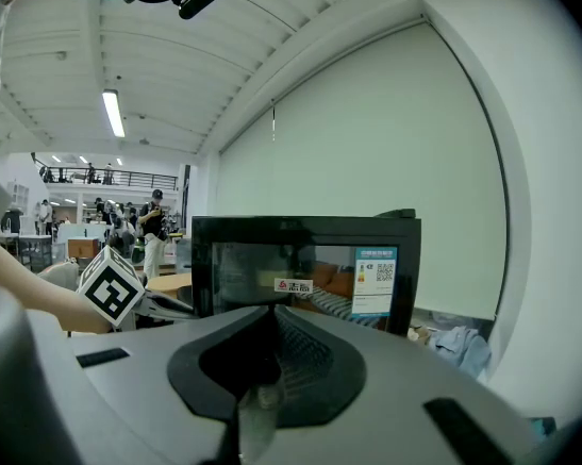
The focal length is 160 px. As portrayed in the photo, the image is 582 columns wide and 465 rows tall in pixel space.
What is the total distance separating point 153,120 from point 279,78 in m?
2.346

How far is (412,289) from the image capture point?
22.1cm

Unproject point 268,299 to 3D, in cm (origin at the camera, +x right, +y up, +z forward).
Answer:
(-3.5, -10.8, 24.7)

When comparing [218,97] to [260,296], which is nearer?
[260,296]

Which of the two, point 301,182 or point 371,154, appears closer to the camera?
point 371,154

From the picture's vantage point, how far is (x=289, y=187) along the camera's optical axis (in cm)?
146.7

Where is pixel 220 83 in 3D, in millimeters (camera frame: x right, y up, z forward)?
(-878, 1954, 1500)

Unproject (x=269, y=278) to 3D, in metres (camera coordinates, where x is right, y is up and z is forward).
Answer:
(-0.033, -0.072, 0.247)

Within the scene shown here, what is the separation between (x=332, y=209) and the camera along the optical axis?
3.785 ft

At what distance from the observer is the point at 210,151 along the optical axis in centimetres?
275.3

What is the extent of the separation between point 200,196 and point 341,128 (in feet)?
10.065

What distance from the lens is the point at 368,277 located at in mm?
230

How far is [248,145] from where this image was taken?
6.720ft

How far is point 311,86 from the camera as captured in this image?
123.0 centimetres

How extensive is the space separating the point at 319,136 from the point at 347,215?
2.301ft

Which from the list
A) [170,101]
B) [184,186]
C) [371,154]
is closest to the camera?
[371,154]

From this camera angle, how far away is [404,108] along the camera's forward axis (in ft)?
2.380

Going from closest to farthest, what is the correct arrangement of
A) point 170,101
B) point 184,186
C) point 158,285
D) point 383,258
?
point 383,258 → point 158,285 → point 170,101 → point 184,186

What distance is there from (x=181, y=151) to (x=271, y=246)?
417.4 cm

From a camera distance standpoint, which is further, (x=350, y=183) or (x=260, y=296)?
(x=350, y=183)

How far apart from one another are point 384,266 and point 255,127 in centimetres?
233.7

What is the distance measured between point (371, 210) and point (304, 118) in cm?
105.6

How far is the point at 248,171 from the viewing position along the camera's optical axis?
2031 millimetres
